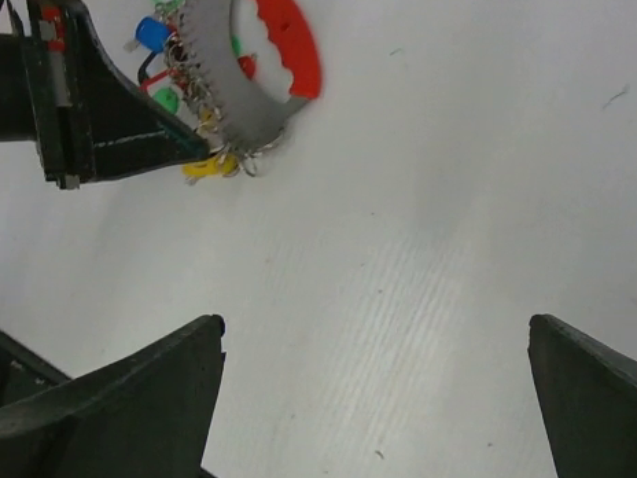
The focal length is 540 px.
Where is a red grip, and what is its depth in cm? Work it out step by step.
Position in the image: (280, 14)
Endpoints: (271, 39), (306, 23)
Apparent size = √((306 − 271)² + (39 − 23)²) = 38 px
Actual size ≈ 2.8 cm
Depth = focal length × actual size ÷ apparent size = 540 × 2.8 ÷ 38 = 39.8 cm
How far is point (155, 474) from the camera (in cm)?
10.3
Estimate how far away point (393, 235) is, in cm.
32.4
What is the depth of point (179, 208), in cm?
39.4
